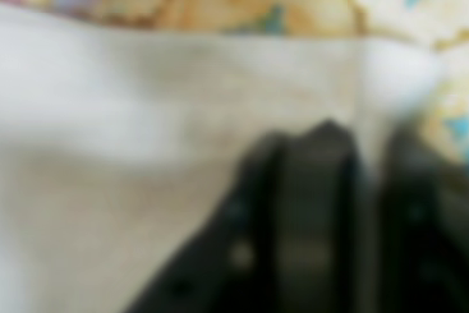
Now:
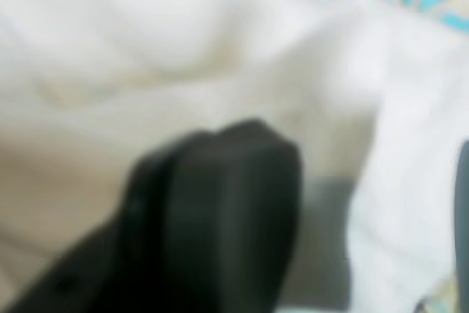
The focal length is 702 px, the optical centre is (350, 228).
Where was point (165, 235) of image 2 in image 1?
on the gripper
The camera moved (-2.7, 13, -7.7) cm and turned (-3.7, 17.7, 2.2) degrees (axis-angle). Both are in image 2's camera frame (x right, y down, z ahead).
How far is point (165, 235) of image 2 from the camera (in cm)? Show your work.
In image 1: it moves with the camera, so can't triangulate
Estimated depth ≈ 8.9 cm
